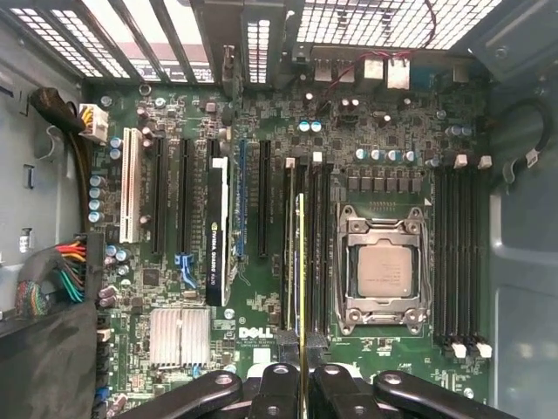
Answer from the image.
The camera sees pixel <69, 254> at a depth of 22.9 centimetres.
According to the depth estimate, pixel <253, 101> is 27.7 centimetres from the camera.
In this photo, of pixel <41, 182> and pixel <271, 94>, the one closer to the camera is pixel <41, 182>.
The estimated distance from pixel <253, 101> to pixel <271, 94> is 1.6 centimetres.
